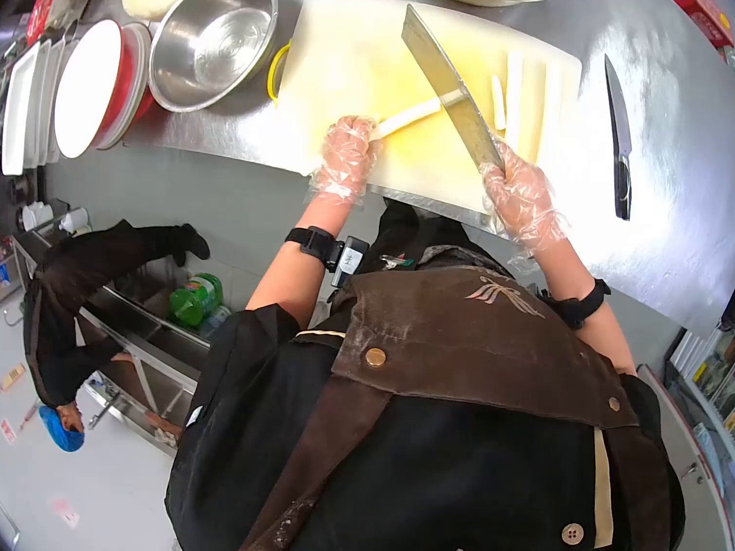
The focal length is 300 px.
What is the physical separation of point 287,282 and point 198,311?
1.333 metres

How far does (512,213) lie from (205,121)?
545mm

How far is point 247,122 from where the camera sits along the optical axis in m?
0.446

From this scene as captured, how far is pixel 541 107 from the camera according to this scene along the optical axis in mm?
346

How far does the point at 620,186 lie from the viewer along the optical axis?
1.232 ft

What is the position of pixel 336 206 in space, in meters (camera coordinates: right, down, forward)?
(-0.041, -0.091, 0.384)

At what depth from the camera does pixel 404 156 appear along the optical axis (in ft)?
1.418

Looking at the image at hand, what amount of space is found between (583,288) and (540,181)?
0.400ft

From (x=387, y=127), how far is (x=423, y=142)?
0.059 meters

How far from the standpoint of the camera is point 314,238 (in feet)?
1.186

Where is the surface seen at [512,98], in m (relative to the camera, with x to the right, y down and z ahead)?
(0.215, -0.268, 0.351)

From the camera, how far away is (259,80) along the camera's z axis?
1.315ft

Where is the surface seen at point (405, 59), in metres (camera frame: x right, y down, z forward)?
(0.054, -0.328, 0.363)

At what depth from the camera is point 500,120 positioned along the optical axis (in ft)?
1.214

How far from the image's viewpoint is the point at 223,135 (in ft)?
1.515

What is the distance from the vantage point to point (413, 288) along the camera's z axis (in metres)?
0.239

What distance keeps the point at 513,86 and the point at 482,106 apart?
2.47 inches

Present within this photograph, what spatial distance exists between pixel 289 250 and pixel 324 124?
0.726 ft
